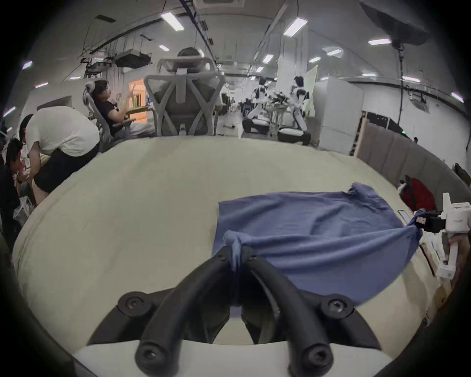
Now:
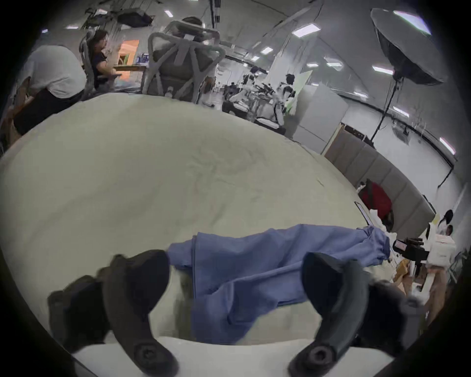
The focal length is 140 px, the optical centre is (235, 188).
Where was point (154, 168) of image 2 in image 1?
[168, 250]
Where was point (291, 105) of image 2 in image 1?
[308, 107]
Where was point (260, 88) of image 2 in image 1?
[274, 99]
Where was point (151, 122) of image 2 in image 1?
[164, 177]
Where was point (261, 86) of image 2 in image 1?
[274, 95]
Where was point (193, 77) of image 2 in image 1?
[201, 109]
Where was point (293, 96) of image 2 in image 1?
[307, 97]
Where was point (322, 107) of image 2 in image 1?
[339, 101]
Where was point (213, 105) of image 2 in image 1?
[233, 126]
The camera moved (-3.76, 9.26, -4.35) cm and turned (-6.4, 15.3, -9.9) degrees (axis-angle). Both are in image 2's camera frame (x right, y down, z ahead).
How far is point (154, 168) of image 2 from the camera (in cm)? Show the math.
Same point in image 1: (168, 250)
Lens distortion: too large to triangulate
Depth by eye ≈ 21.8 cm
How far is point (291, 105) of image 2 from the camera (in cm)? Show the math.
Same point in image 1: (308, 107)
Lens distortion: too large to triangulate
Depth by eye ≈ 296.8 cm
